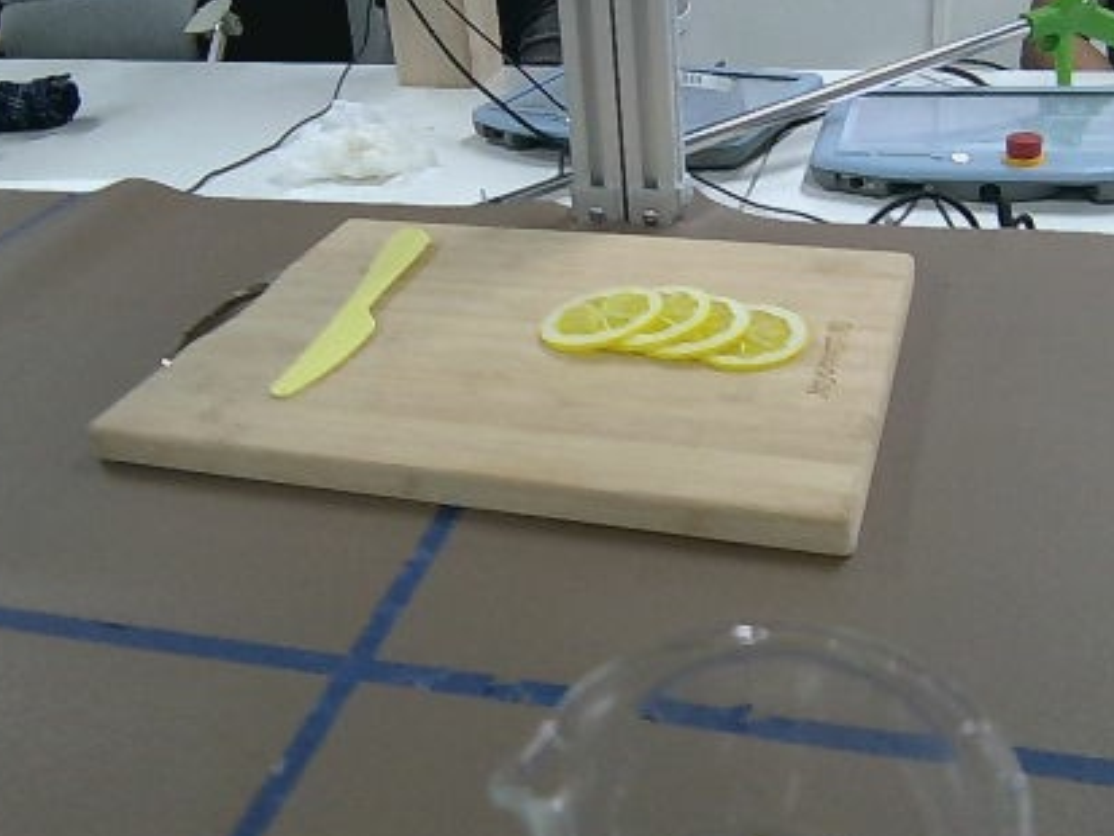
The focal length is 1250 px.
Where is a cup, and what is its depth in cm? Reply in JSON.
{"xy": [743, 794], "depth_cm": 35.4}
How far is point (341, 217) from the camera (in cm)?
78.7
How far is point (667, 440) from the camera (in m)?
0.500
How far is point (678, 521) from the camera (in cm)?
46.7
